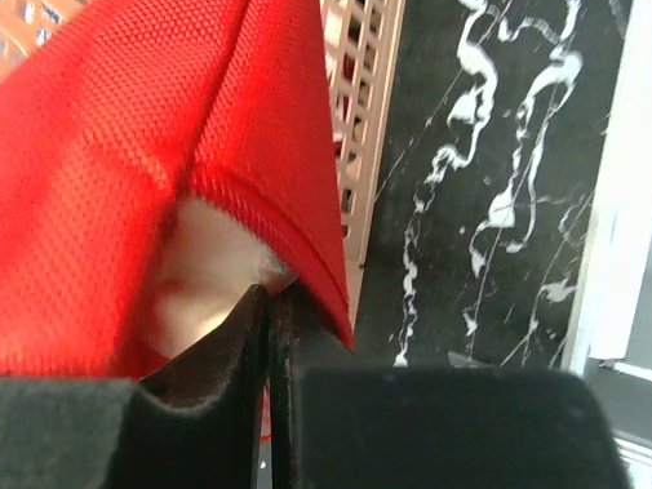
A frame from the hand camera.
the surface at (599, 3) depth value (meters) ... 0.252
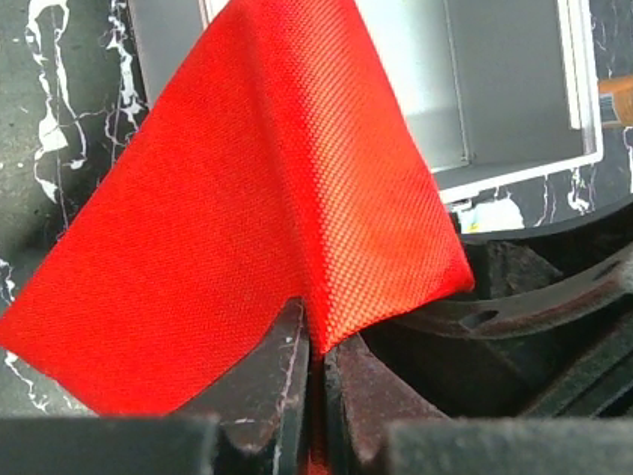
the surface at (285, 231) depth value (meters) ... 0.142
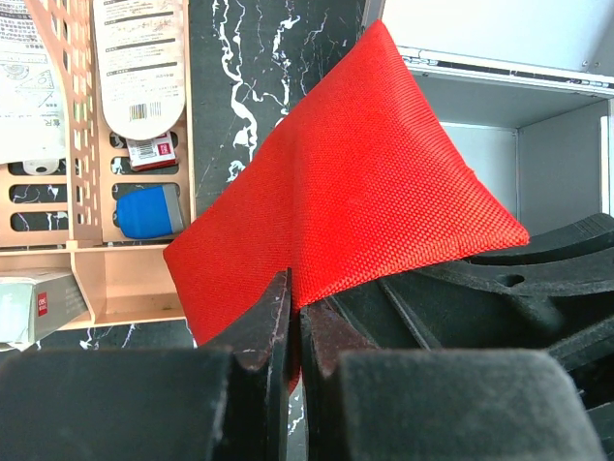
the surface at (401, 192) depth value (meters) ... 0.126
